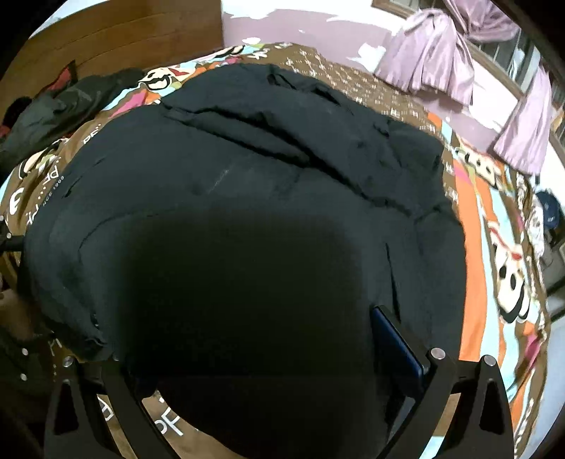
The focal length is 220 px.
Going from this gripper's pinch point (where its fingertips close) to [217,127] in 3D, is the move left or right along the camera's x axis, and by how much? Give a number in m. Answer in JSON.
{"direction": "left", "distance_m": 0.078}

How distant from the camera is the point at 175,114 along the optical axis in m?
0.231

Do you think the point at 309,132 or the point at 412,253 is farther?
the point at 309,132

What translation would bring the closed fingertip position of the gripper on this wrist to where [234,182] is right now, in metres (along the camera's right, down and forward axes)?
(-0.043, -0.096, 0.066)

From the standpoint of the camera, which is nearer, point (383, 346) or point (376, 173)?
point (383, 346)

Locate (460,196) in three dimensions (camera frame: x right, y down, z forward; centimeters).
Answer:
(34.3, -9.3, 29.4)

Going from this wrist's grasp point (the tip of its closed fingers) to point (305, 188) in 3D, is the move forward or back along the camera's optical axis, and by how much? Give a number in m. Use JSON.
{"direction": "forward", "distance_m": 0.082}

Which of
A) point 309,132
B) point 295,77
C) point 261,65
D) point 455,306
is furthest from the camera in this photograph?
point 261,65

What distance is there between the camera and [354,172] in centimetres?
22.7

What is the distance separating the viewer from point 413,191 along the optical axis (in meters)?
0.230

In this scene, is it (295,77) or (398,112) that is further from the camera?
(398,112)

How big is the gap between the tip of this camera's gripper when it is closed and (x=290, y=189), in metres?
0.123

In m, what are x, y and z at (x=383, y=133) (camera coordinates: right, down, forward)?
(0.176, -0.189, 0.299)

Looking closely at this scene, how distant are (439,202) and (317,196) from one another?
17.8 centimetres

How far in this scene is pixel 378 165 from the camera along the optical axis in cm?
24.4

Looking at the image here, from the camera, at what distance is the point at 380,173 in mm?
238

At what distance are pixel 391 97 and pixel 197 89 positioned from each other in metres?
0.765

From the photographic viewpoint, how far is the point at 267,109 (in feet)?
0.701

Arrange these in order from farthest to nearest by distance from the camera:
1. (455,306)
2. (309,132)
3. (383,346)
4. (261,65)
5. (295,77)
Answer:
(261,65), (295,77), (309,132), (455,306), (383,346)

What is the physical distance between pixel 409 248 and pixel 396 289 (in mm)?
56

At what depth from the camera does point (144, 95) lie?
16.07 inches

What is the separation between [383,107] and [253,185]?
484 millimetres

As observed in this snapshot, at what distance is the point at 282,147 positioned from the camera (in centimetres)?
23.7

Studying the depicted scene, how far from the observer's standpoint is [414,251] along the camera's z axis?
0.586 ft

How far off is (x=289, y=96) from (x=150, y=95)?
491 mm

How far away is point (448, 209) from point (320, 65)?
0.777 metres

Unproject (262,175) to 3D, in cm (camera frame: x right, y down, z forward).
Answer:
(-1.7, -7.2, 21.5)
